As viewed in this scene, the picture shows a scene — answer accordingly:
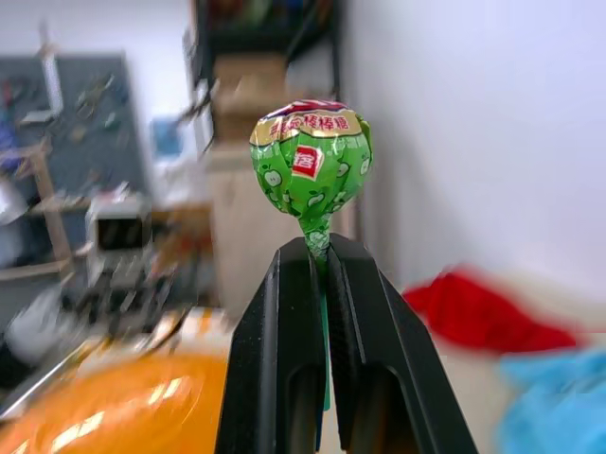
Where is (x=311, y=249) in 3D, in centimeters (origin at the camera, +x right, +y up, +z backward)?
(0.3, -0.5, -8.8)

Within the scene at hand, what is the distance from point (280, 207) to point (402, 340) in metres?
0.041

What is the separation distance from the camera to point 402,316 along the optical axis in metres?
0.067

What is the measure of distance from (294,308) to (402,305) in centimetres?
2.0

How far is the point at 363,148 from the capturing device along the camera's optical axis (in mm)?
86

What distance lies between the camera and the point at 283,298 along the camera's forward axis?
70 mm

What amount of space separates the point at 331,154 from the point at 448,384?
0.050 metres

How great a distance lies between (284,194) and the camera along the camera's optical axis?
0.281 ft

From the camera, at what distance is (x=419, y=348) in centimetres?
6.3

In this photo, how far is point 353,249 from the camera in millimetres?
87

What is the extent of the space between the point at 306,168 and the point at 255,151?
0.62 inches

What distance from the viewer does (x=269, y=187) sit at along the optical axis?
0.288ft

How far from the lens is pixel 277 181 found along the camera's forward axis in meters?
0.086

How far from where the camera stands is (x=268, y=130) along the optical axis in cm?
8.9

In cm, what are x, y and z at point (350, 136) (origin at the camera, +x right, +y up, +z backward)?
(1.2, 2.1, -8.5)

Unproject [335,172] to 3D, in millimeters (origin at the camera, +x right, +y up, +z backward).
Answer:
(8, 12, -83)
